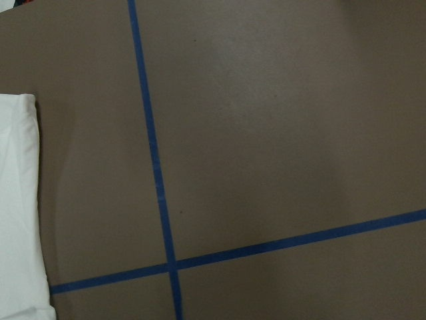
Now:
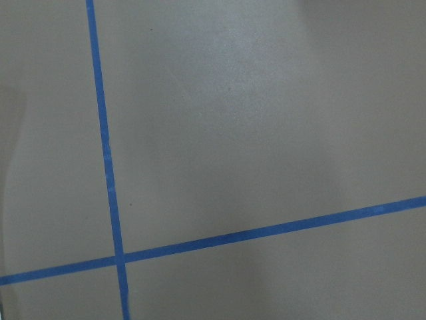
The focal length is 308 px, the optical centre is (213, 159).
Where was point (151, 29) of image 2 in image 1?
[195, 41]
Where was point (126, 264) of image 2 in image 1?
[178, 271]
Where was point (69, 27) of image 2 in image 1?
[114, 41]
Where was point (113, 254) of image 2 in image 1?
[166, 261]
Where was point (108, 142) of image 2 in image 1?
[157, 152]
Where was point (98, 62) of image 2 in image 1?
[144, 74]
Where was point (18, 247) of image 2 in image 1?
[73, 255]
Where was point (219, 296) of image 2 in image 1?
[273, 303]
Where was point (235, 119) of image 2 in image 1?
[282, 126]
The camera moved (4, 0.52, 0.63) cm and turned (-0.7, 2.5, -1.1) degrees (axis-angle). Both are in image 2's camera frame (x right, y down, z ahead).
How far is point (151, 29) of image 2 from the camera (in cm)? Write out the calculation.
Same point in image 1: (195, 41)
Lens distortion: small
Corrected for the turn = (195, 41) rotated by (0.7, -2.5, 1.1) degrees = (184, 36)
Disparity in x = 184 − 151 = 33 px
Pixels from centre = 184 − 213 = -29 px
Depth = (focal length × move right − pixels from centre × move ahead) ÷ disparity = (308 × 4 − (-29) × 0.63) ÷ 33 = (1232 − (-18.27)) ÷ 33 = 1250.27 ÷ 33 = 37.9 cm
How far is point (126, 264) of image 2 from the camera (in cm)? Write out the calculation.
Same point in image 1: (178, 271)
Lens distortion: small
Corrected for the turn = (178, 271) rotated by (0.7, -2.5, 1.1) degrees = (162, 267)
Disparity in x = 162 − 126 = 36 px
Pixels from centre = 162 − 213 = -51 px
Depth = (focal length × move right − pixels from centre × move ahead) ÷ disparity = (308 × 4 − (-51) × 0.63) ÷ 36 = (1232 − (-32.13)) ÷ 36 = 1264.13 ÷ 36 = 35.1 cm
